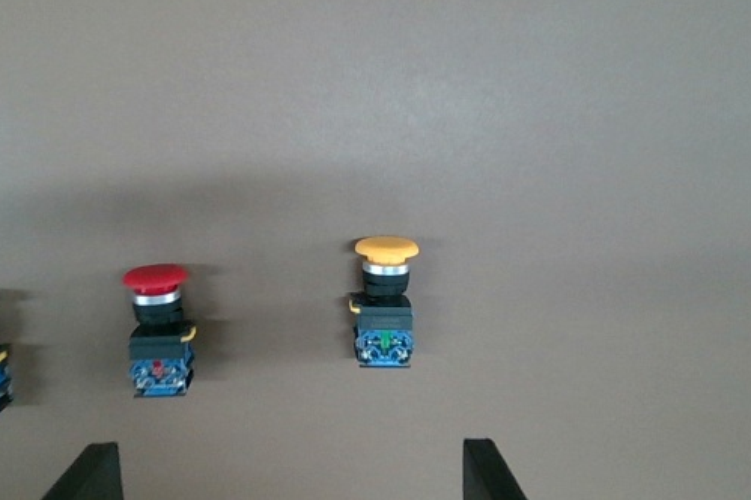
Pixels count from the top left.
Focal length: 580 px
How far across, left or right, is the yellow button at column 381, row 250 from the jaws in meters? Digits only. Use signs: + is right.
0.04
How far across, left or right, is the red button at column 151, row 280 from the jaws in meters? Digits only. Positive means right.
-0.10
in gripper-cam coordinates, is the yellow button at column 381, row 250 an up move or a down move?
up
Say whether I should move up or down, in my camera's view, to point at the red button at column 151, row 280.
up
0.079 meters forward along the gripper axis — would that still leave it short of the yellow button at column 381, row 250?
yep
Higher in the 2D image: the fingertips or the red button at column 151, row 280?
the red button at column 151, row 280
